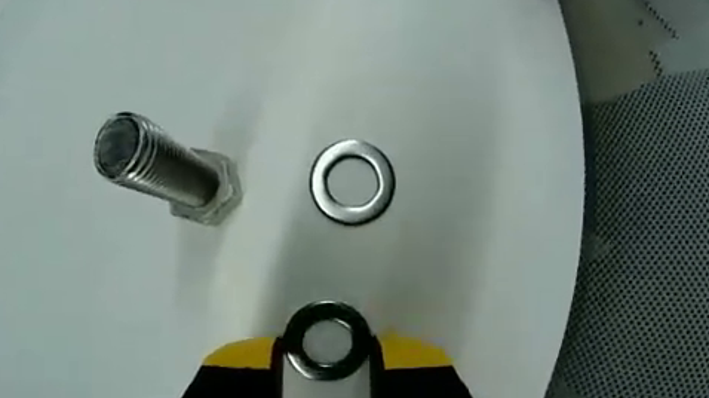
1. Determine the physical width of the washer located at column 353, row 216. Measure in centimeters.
3.6cm
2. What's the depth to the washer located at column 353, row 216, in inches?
5.2in
